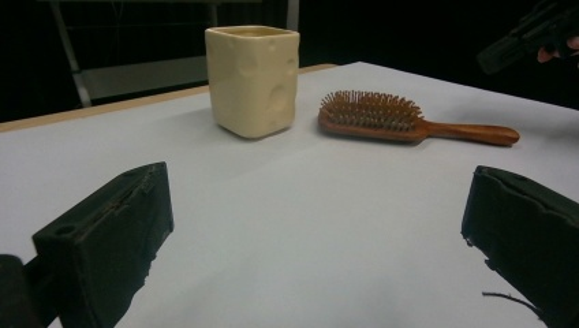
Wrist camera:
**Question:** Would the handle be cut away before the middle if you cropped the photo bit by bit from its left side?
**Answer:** No

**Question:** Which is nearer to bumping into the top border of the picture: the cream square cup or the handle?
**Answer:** The cream square cup

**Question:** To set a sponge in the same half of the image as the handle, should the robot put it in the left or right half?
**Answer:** Right

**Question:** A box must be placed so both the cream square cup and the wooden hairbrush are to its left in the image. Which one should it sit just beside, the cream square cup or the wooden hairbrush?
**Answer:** The wooden hairbrush

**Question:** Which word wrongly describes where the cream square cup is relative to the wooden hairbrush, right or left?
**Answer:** Right

